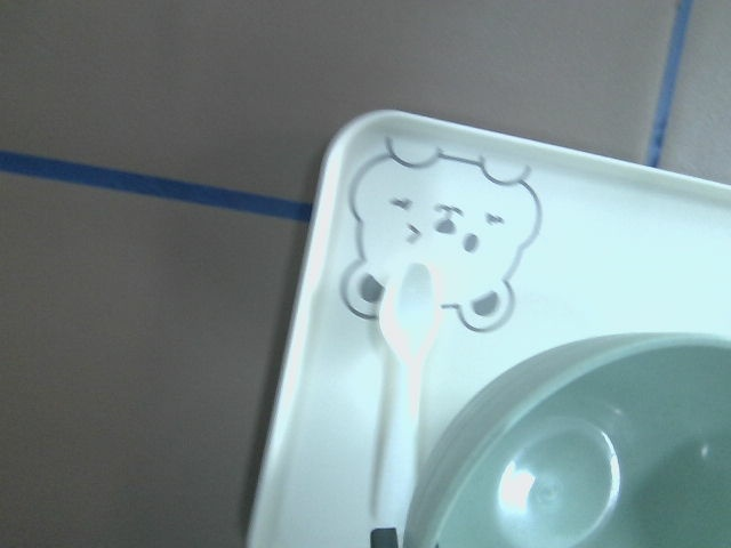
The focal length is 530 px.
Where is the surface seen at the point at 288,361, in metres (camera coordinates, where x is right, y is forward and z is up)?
(-0.040, 0.276, -0.044)

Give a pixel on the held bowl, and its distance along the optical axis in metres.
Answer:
[584, 457], 0.196 metres

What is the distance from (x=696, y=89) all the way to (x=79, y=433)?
40.1cm

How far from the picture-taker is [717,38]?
0.325m

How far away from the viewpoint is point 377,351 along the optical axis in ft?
0.963

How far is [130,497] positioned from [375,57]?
0.853 ft

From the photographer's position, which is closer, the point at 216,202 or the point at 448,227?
the point at 216,202

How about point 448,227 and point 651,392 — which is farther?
point 448,227

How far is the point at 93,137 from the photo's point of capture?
0.250 meters

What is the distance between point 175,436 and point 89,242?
0.349 feet

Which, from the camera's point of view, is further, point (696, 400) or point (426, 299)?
point (426, 299)

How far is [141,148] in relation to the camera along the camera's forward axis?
25.5cm

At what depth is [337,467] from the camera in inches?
11.63

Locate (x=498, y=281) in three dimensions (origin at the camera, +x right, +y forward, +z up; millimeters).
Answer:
(77, 307, -2)

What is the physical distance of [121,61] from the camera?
24.9cm

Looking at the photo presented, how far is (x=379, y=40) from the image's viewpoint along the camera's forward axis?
10.88 inches

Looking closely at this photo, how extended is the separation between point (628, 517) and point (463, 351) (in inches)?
4.92

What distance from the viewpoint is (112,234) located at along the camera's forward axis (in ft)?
0.841
